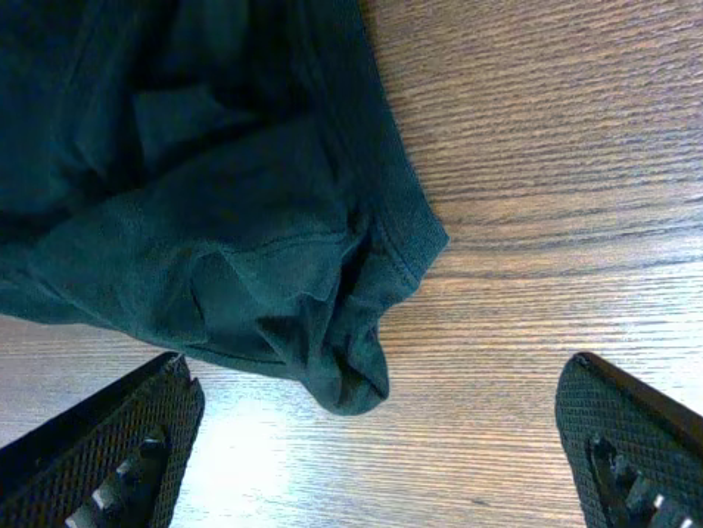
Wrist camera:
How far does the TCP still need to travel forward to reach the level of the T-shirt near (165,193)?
11.1 cm or so.
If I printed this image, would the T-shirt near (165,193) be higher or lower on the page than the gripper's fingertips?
In the image, the T-shirt near (165,193) appears higher than the gripper's fingertips.
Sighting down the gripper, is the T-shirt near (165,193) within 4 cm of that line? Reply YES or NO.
NO
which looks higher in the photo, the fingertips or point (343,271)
In the photo, point (343,271) appears higher than the fingertips.
